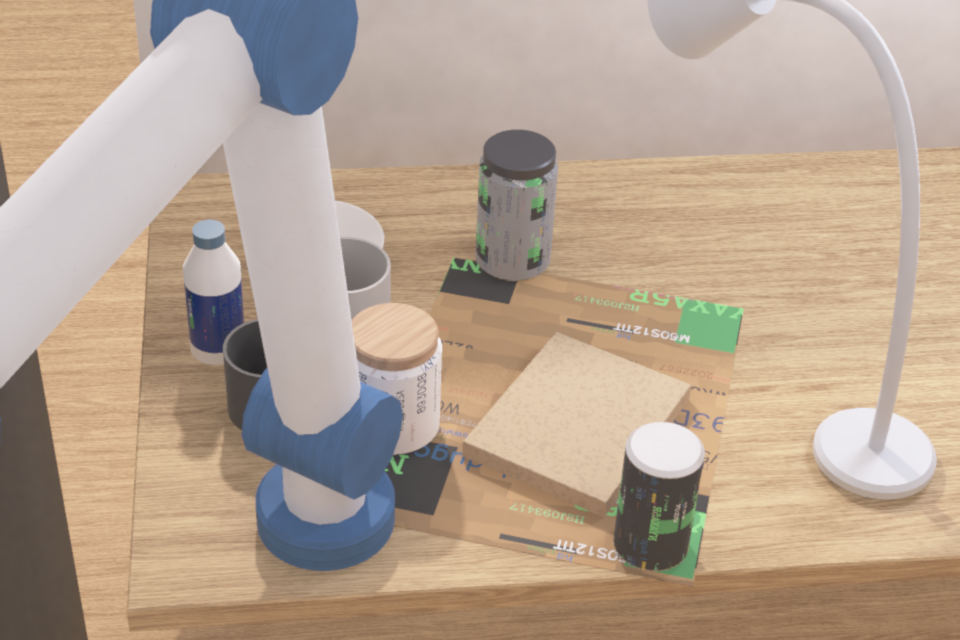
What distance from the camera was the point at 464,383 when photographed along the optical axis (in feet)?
5.286

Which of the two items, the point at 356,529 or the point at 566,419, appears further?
the point at 566,419

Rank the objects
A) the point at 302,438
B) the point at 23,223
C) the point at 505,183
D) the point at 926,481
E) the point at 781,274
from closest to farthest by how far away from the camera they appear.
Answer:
the point at 23,223, the point at 302,438, the point at 926,481, the point at 505,183, the point at 781,274

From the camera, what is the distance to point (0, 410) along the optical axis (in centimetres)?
174.4

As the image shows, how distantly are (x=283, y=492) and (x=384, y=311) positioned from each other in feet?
0.623

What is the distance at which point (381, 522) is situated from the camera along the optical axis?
1.421 meters

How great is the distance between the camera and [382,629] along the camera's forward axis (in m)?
2.492

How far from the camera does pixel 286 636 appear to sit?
247.5cm

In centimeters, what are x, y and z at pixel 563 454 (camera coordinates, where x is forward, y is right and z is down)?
(151.2, 7.6, 12.3)

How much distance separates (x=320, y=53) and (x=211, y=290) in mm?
531

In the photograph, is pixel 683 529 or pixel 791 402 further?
pixel 791 402

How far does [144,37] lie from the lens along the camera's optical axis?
187.5 cm

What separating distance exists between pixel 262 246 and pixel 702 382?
58.6 cm

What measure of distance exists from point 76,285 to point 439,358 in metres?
0.569

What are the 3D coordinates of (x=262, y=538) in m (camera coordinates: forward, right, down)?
(1.433, -0.188, 0.189)

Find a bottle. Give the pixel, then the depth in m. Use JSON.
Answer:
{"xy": [211, 292], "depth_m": 1.561}

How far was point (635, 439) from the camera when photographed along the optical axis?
138.4cm

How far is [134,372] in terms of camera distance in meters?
2.911

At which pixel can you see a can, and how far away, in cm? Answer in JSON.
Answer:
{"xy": [658, 496], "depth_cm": 137.1}
